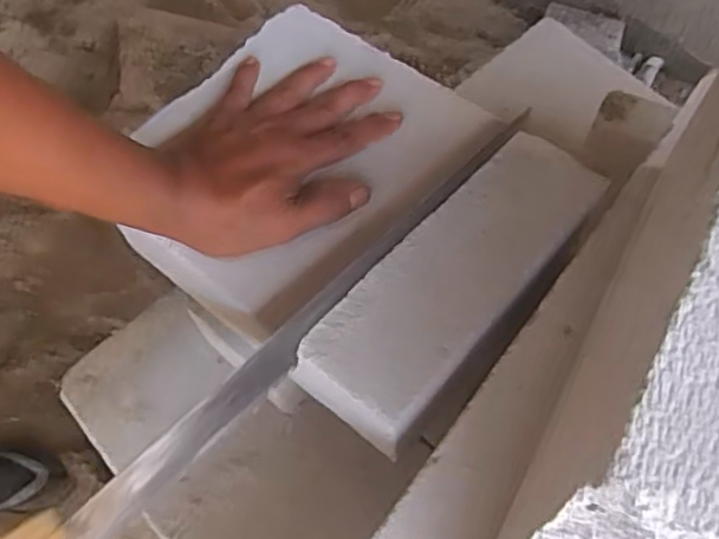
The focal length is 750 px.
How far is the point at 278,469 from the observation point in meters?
0.599

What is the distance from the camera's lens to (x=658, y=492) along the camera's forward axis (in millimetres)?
185

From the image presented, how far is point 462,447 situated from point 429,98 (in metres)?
0.234

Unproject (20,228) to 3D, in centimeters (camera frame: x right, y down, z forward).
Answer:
(-76.0, -9.2, 164.3)

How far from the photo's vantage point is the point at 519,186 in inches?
18.30

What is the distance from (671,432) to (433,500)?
215 mm

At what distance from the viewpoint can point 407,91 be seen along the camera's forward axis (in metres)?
0.507

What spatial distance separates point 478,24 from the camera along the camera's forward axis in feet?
7.462

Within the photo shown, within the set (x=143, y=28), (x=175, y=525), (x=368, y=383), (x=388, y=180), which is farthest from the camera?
(x=143, y=28)

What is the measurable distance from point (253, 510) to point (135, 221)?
0.283 meters

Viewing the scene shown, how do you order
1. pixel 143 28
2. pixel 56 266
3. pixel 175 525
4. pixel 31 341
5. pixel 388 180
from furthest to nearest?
pixel 143 28 > pixel 56 266 > pixel 31 341 > pixel 175 525 > pixel 388 180

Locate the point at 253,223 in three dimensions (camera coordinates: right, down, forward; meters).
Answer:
(-0.063, -0.027, 0.440)

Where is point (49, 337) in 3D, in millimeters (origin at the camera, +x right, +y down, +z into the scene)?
(-612, 134, 1446)

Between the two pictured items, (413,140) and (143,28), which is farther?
(143,28)

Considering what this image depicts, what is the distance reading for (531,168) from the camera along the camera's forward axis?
470 millimetres

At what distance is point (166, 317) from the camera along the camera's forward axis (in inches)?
25.63

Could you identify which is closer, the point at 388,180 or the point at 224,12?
the point at 388,180

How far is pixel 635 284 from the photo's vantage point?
16.91 inches

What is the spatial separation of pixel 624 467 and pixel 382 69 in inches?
15.12

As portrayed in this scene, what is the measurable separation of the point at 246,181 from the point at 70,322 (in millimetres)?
1167

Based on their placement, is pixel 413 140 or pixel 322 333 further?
pixel 413 140

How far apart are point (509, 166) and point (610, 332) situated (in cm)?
12.4

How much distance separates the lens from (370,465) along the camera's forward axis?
0.604 m
